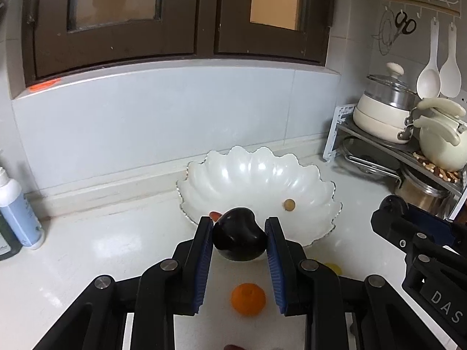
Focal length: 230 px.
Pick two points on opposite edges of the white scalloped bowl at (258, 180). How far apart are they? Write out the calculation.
True size ≈ 28.1 cm
Opposite edges: (187, 176), (341, 208)
Apparent size = √((341 - 187)² + (208 - 176)²) = 157 px
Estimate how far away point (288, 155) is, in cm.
49.1
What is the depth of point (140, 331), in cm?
4.3
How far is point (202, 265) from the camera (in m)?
0.082
